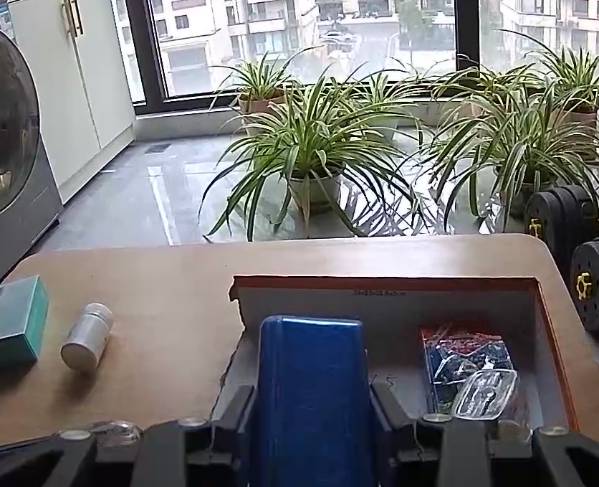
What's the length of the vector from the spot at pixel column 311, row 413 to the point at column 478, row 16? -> Approx. 189 cm
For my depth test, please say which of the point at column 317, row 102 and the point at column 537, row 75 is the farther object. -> The point at column 537, row 75
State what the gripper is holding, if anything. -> The gripper is holding a dark blue block-shaped object with rounded corners.
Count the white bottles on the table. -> There is one white bottle on the table.
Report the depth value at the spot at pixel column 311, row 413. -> Approx. 13 cm
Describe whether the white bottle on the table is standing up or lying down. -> Lying on its side
